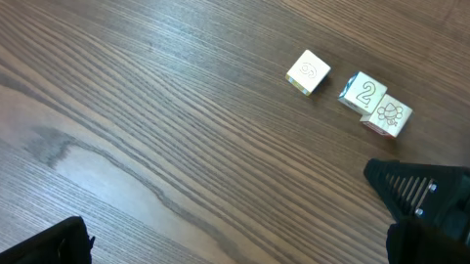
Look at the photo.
**How far should the hand move laterally to line up with the plain cream cube at pixel (385, 121) in centimeters? Positive means right.**
+13.0

**how much further forward from fingertips to the plain cream cube at pixel (385, 121)
(in centimeters)**
19.0

